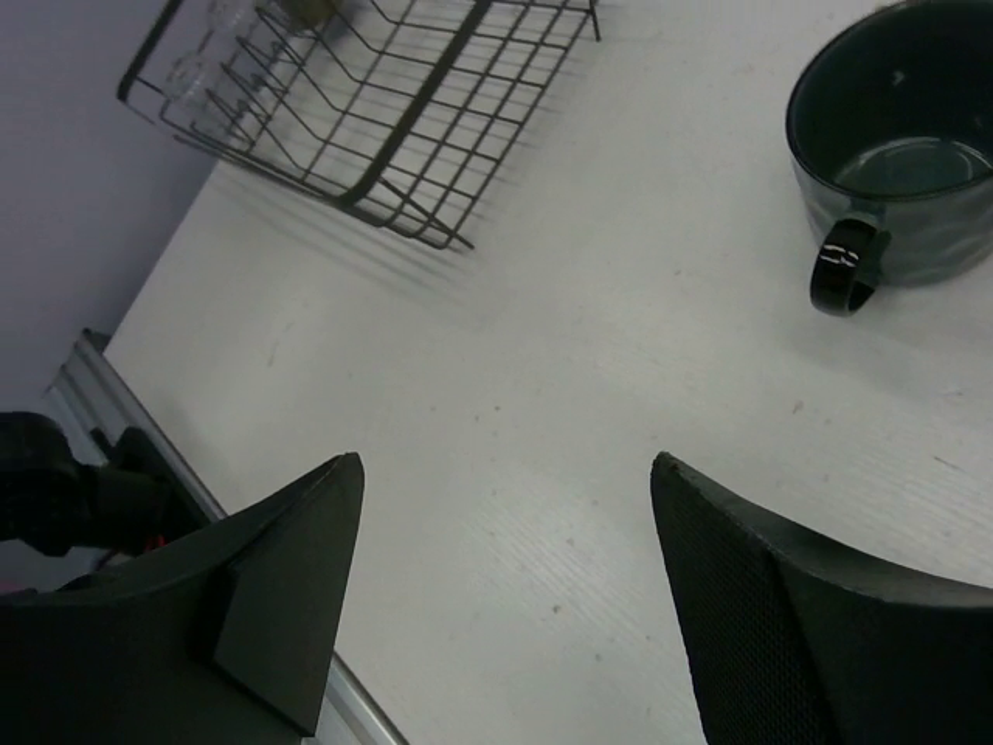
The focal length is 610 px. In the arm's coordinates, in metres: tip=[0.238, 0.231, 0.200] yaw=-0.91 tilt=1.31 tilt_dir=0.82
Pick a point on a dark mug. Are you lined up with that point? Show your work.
Dark mug: at (891, 107)
Going straight down, the gripper lands at: (698, 543)
Gap right in the picture ≈ 0.120 m
Gap up in the picture ≈ 0.178 m
Picture right, in the arm's axes = (cos(yaw), sin(yaw)) = (cos(-0.91), sin(-0.91)) = (0.614, -0.790)
Picture up, in the arm's axes = (-sin(yaw), cos(yaw)) = (0.790, 0.614)
Move = gap right × picture right + gap up × picture up = 0.120 × (0.614, -0.790) + 0.178 × (0.790, 0.614) = (0.214, 0.014) m
Target = tip + move = (0.238, 0.231) + (0.214, 0.014) = (0.452, 0.245) m
Length of the move = √(0.214² + 0.014²) = 0.214 m
Lined up (within 0.02 m)? 0.214 ≥ 0.02, so no
